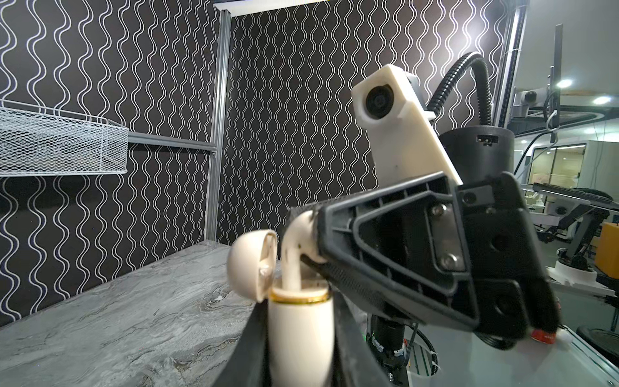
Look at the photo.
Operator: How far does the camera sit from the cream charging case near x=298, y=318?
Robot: 64 millimeters.
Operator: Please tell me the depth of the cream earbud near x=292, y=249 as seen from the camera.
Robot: 76 millimeters.
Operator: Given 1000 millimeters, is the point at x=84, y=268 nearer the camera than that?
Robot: Yes.
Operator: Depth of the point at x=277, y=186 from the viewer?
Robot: 913 millimeters.
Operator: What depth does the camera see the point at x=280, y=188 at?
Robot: 909 millimeters.
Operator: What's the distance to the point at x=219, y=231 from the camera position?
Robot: 1034 millimeters.
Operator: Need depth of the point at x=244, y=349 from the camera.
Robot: 66 millimeters.
